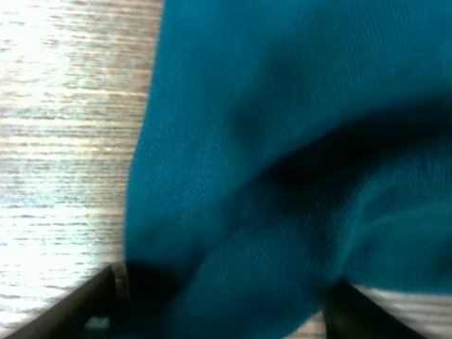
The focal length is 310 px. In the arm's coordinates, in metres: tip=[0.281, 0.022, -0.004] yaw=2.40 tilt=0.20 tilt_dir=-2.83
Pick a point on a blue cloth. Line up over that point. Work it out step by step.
Blue cloth: pixel (326, 170)
Going straight down, the gripper lands at: (217, 278)
Gap right in the image ≈ 0.035 m
Gap up in the image ≈ 0.033 m
Image right, in the arm's axes = (cos(yaw), sin(yaw)) = (cos(2.40), sin(2.40)) = (-0.737, 0.675)
Image up, in the arm's axes = (-sin(yaw), cos(yaw)) = (-0.675, -0.737)
Move = gap right × image right + gap up × image up = 0.035 × (-0.737, 0.675) + 0.033 × (-0.675, -0.737) = (-0.048, -0.001) m
Target = tip + move = (0.281, 0.022) + (-0.048, -0.001) = (0.233, 0.021) m
Length of the move = √((-0.048)² + (-0.001)²) = 0.048 m
Lined up before moving (within 0.02 m)? 0.048 ≥ 0.02, so no
